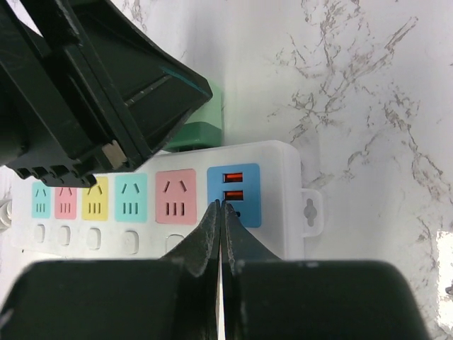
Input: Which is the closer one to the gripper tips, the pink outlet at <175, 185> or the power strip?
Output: the pink outlet
